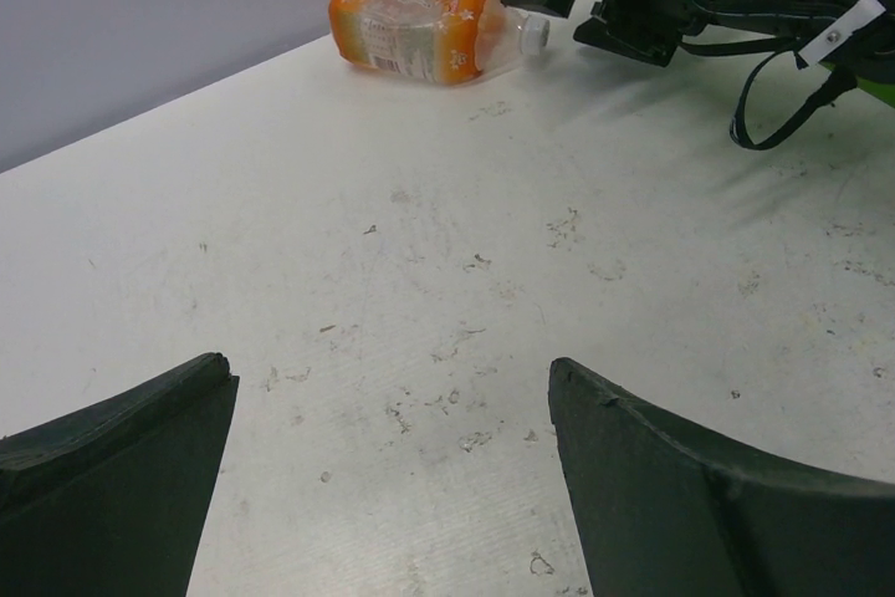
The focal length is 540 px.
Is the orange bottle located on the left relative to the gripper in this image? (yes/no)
No.
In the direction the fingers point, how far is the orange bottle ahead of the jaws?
0.386 m.
